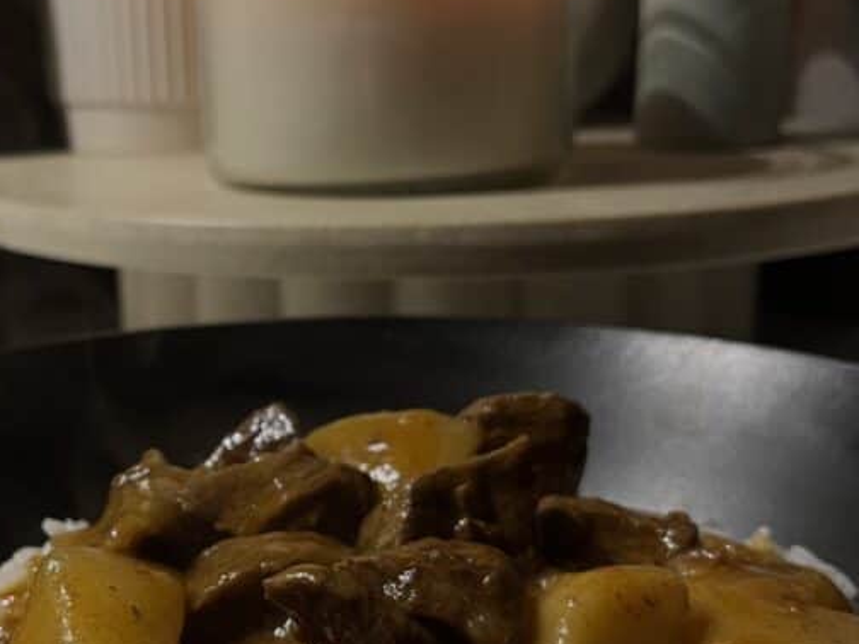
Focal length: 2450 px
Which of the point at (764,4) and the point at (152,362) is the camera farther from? Of the pair the point at (764,4) and the point at (152,362), the one farther out is the point at (764,4).
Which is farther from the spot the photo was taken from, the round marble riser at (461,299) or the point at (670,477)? Of the round marble riser at (461,299) and the point at (670,477), the more distant from the viewpoint is the round marble riser at (461,299).
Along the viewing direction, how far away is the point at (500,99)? The point at (500,99) has a depth from the camera of 60.4 centimetres.
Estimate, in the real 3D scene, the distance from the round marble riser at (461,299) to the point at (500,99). In the real scene, the round marble riser at (461,299) and the point at (500,99) are separated by 5.1 centimetres, point to point.
